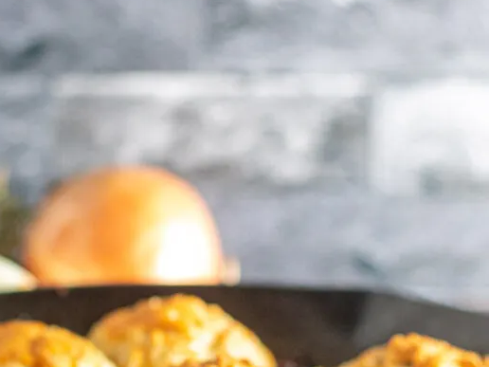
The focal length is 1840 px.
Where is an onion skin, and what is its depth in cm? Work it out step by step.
Location: (124, 230)
Endpoints: (27, 230), (217, 232)
Size in pixels = sqrt((217 - 27)^2 + (232 - 230)^2) = 190 px
True size: about 8.2 cm
Depth = focal length * true size / size in pixels = 1840 * 8.2 / 190 = 79.4 cm
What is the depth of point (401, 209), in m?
0.913
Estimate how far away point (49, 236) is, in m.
0.806
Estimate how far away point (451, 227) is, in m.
0.916
